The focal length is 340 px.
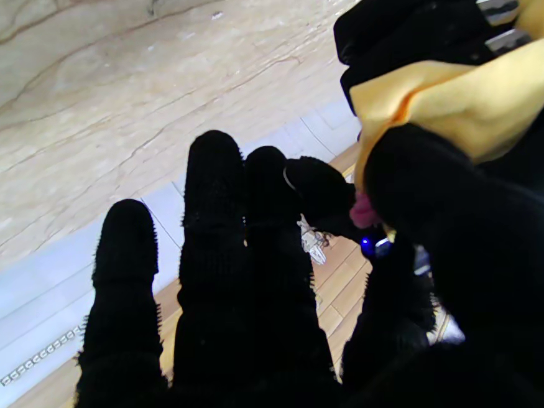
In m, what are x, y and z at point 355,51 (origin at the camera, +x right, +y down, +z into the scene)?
(0.033, -0.060, 0.132)

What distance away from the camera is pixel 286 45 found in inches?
11.97

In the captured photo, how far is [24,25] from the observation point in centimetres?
12.7

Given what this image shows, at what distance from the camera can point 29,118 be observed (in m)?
0.176

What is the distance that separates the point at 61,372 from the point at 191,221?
0.368 m

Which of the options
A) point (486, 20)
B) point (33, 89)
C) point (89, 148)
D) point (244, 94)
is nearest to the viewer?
point (486, 20)

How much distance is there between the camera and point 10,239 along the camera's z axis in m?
0.298

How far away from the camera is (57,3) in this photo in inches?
5.02

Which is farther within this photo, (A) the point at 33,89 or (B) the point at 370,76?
(A) the point at 33,89

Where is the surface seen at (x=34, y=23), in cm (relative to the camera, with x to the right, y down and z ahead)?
(-9.2, -7.0, 12.9)

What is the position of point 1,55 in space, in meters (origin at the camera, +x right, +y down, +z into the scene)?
(-0.107, -0.058, 0.132)

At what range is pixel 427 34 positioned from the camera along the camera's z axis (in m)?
0.110

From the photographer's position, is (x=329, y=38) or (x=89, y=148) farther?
(x=329, y=38)

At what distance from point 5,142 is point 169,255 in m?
0.291

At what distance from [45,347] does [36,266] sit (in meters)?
0.087

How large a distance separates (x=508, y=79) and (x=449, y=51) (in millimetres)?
26

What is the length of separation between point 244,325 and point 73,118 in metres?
0.175

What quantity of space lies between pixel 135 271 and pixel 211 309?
0.033m

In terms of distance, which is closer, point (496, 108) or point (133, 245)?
point (496, 108)

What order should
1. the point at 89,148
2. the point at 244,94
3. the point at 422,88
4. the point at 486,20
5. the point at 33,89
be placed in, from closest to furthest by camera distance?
the point at 422,88
the point at 486,20
the point at 33,89
the point at 89,148
the point at 244,94

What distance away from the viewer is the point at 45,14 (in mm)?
129

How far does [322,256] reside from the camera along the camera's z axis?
21.22 inches

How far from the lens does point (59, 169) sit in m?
0.243
